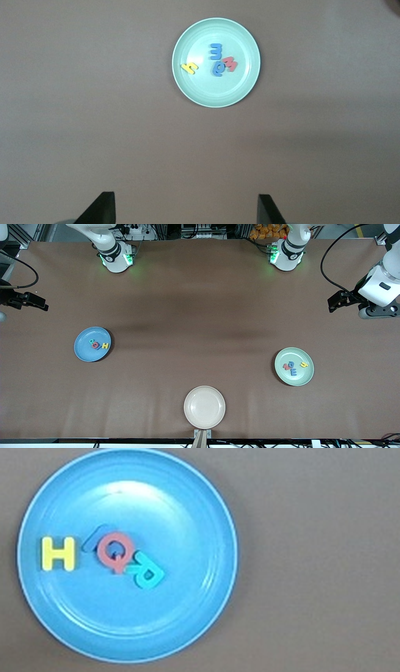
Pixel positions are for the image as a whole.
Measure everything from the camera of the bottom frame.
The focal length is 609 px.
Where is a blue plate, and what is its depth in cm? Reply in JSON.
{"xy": [131, 624], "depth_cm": 57.6}
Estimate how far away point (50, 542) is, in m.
0.557
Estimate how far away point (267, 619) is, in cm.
58.6
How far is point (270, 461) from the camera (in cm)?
55.2
